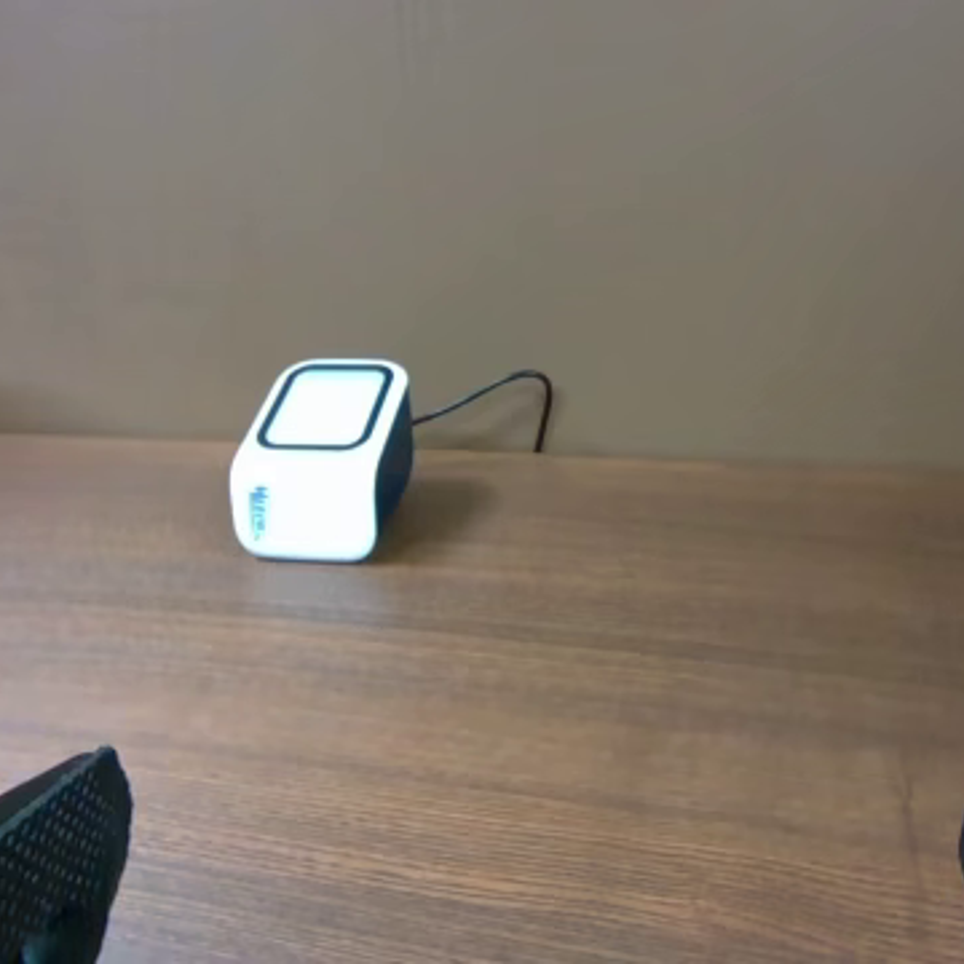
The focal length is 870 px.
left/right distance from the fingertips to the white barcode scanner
Around 5.1 inches to the left.
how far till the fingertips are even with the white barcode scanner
14.8 inches ahead.
